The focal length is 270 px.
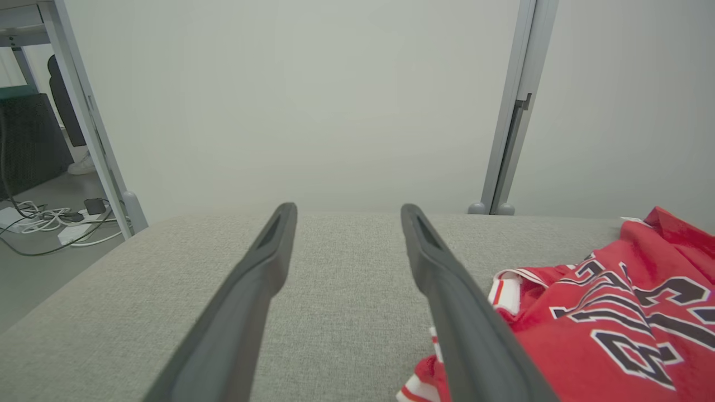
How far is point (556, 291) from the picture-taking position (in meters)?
0.206

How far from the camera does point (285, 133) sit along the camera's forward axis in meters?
0.641

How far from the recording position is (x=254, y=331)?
0.065m

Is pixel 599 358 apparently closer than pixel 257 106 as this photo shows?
Yes

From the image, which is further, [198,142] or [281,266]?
[198,142]

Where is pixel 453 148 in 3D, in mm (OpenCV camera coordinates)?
(219, -102, 621)

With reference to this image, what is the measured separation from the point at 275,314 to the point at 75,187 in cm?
174.4

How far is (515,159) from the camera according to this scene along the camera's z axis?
0.621 metres

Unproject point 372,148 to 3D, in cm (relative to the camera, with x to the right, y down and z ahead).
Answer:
(3.6, -10.6, 63.8)

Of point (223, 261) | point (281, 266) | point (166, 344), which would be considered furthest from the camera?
point (223, 261)

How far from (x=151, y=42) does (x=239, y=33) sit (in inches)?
8.13

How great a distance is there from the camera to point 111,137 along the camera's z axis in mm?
693

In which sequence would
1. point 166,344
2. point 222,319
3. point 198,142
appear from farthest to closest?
point 198,142 > point 166,344 > point 222,319

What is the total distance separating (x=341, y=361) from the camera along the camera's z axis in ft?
0.636

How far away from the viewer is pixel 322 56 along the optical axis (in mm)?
562

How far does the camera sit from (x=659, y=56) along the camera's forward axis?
500mm

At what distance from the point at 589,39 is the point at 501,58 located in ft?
0.545

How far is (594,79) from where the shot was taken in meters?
0.533

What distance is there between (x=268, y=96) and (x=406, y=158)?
0.344 meters

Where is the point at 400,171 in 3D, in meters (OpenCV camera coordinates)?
(0.105, -0.053, 0.654)

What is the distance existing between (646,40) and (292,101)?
0.716 metres

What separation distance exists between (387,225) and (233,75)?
489 mm
